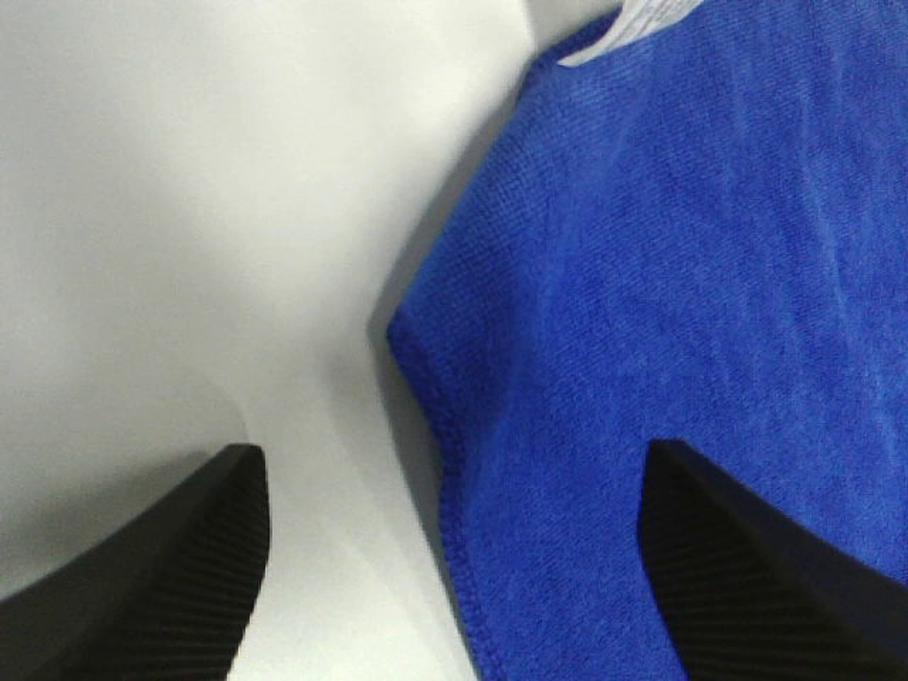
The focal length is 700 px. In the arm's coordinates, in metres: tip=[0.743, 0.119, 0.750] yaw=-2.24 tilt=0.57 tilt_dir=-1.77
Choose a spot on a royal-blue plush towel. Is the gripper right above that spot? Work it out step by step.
Royal-blue plush towel: pixel (670, 258)
Going straight down, the gripper lands at: (390, 453)
Error right in the picture ≈ 0.076 m
Error up in the picture ≈ 0.039 m
Picture right, in the arm's axes = (cos(yaw), sin(yaw)) = (cos(-2.24), sin(-2.24)) = (-0.620, -0.784)
Picture up, in the arm's axes = (-sin(yaw), cos(yaw)) = (0.784, -0.620)
Move = error right × picture right + error up × picture up = 0.076 × (-0.620, -0.784) + 0.039 × (0.784, -0.620) = (-0.017, -0.084) m
Target = tip + move = (0.743, 0.119) + (-0.017, -0.084) = (0.726, 0.035) m
Distance to move = √((-0.017)² + (-0.084)²) = 0.086 m
Lined up (within 0.02 m)? 0.086 ≥ 0.02, so no
